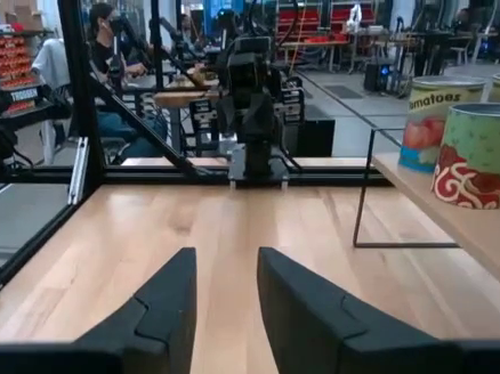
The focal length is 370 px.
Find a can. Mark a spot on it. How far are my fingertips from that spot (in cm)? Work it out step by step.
Where the fingertips would meet: at (232, 265), depth ~ 10.9 cm
Can: at (440, 91), depth ~ 37.6 cm
Forward = object depth - fingertip depth = 37.6 - 10.9 = 26.7 cm
Right of the fingertips ~ 24.0 cm
Down from the fingertips ~ -13.3 cm
Total distance = sqrt(forward**2 + right**2 + down**2) = sqrt(26.7**2 + 24.0**2 + (-13.3)**2) = 38.3 cm
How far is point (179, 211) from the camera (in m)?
0.688
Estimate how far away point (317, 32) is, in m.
5.344
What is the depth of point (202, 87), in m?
2.119
